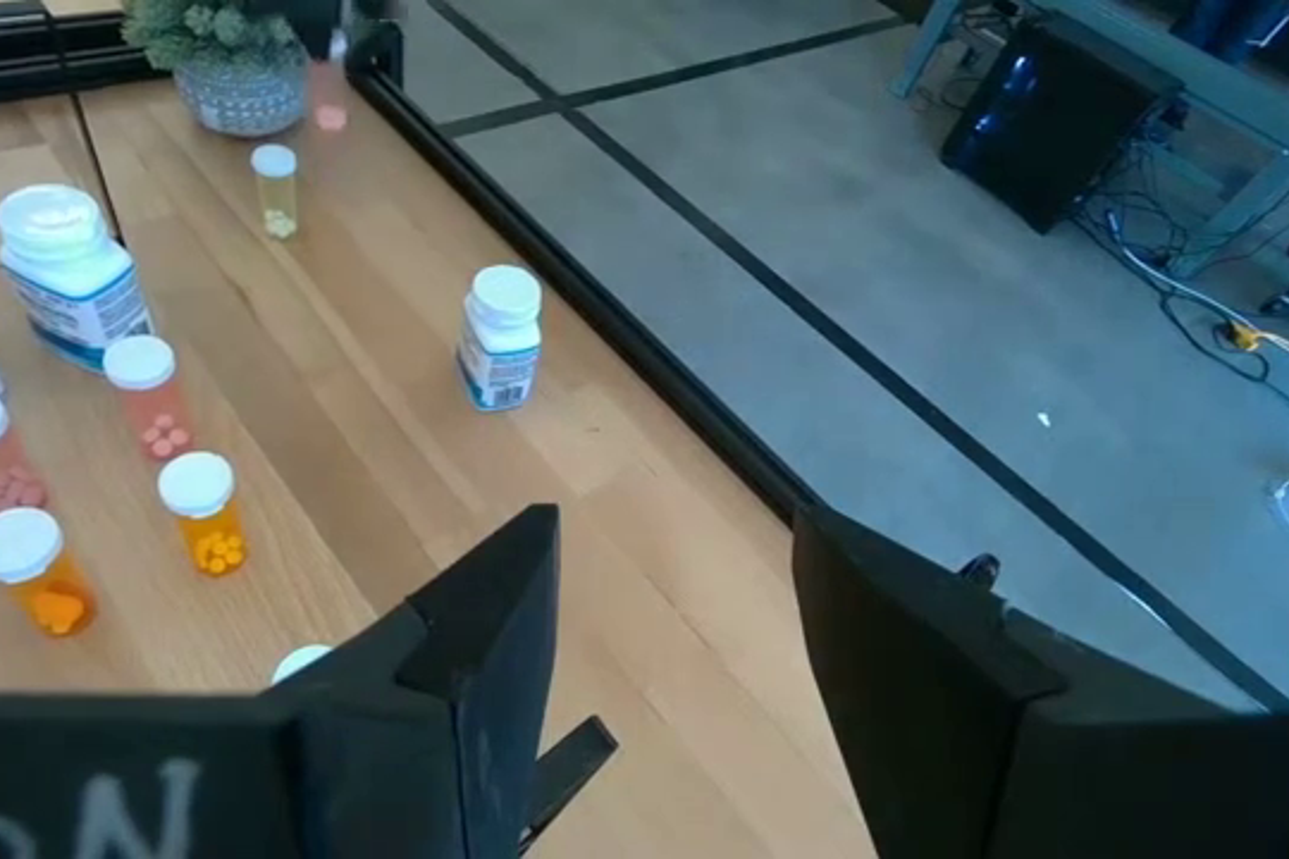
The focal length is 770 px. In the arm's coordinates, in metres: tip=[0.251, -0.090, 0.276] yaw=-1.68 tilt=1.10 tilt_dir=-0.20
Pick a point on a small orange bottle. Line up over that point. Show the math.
Small orange bottle: at (17, 557)
Going straight down, the gripper lands at: (555, 794)
Error right in the image ~ -0.187 m
Error up in the image ~ 0.082 m
Image right, in the arm's axes = (cos(yaw), sin(yaw)) = (cos(-1.68), sin(-1.68)) = (-0.109, -0.994)
Image up, in the arm's axes = (-sin(yaw), cos(yaw)) = (0.994, -0.109)
Move = error right * image right + error up * image up = -0.187 * (-0.109, -0.994) + 0.082 * (0.994, -0.109) = (0.102, 0.177) m
New position = tip + move = (0.251, -0.090) + (0.102, 0.177) = (0.353, 0.087) m
Length of the move = sqrt(0.102**2 + 0.177**2) = 0.204 m
Lined up before moving (within 0.02 m)? 0.204 >= 0.02, so no
